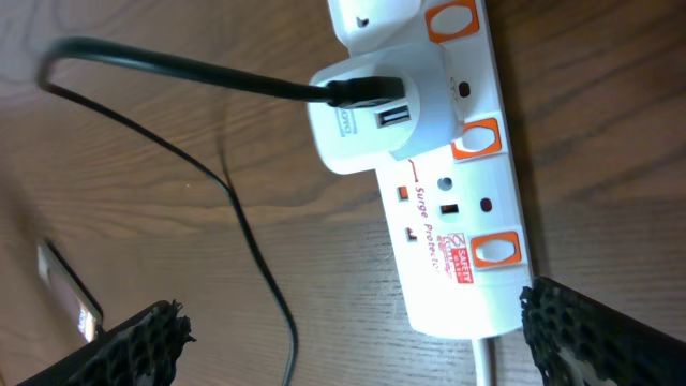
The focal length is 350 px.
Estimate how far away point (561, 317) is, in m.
0.071
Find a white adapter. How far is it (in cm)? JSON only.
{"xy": [370, 137], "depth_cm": 14.7}
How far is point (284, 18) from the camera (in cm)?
22.4
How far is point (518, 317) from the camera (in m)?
0.166
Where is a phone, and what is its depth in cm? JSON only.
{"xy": [75, 298], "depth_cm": 48.3}
